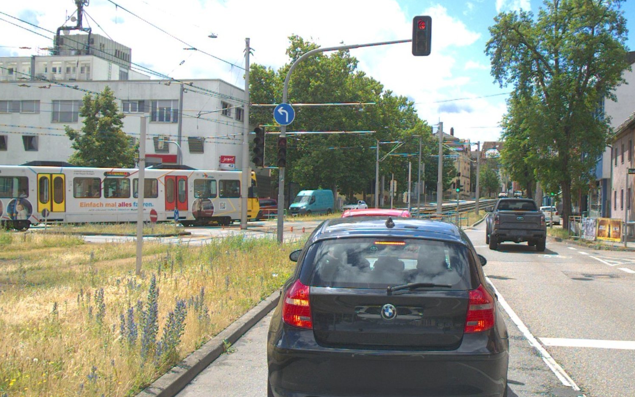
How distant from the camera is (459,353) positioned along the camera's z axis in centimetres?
419

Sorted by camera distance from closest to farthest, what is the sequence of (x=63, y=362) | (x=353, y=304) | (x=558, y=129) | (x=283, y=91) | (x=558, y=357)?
(x=353, y=304) < (x=63, y=362) < (x=558, y=357) < (x=558, y=129) < (x=283, y=91)

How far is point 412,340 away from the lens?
4243 millimetres

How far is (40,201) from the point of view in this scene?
39139 millimetres

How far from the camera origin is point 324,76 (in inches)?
3018

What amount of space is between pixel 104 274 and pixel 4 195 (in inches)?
1080

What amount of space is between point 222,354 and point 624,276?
11.9 metres

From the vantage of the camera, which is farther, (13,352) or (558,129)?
(558,129)

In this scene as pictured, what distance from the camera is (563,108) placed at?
3609cm

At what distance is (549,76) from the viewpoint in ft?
128

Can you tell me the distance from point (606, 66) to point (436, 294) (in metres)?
33.7

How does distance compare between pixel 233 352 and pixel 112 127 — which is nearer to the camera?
pixel 233 352

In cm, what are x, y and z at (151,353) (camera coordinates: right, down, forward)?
(-134, 120, 572)

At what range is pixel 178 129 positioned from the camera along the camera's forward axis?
70.4 meters

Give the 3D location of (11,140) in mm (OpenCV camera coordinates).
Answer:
(-32412, -5896, 75739)

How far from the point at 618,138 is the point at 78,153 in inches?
2111

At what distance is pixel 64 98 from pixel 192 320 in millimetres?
71748

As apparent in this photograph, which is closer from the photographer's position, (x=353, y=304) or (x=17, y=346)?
(x=353, y=304)

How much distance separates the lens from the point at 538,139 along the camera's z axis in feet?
127

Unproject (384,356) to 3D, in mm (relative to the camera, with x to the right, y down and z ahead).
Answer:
(413, 929, 4224)

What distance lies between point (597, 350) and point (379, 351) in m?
4.19

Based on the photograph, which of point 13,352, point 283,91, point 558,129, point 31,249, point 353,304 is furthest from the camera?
point 283,91

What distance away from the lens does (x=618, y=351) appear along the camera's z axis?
742 centimetres
